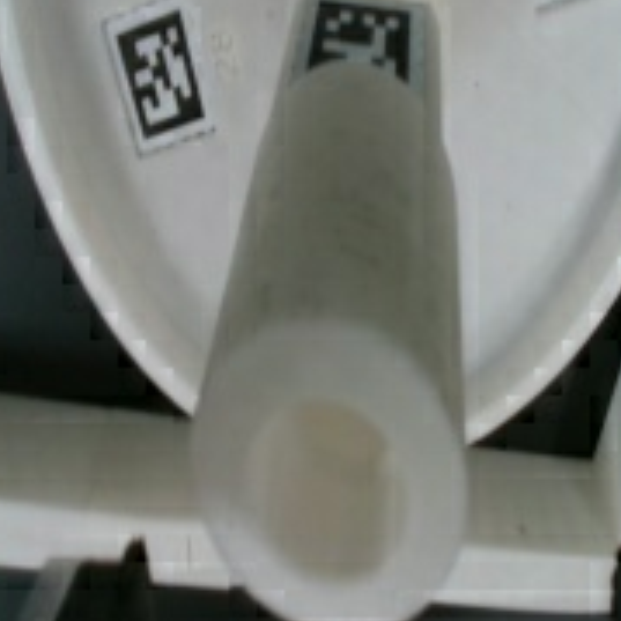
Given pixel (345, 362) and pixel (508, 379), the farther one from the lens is pixel (508, 379).
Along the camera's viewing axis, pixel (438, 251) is 8.4 centimeters out.
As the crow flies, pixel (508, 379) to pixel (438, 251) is 12.9 centimeters.
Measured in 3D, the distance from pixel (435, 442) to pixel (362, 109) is 3.4 centimeters.
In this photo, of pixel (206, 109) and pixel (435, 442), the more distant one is pixel (206, 109).
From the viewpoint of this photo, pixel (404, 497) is 8.4 centimeters away.
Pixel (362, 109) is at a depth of 9.0 centimeters.
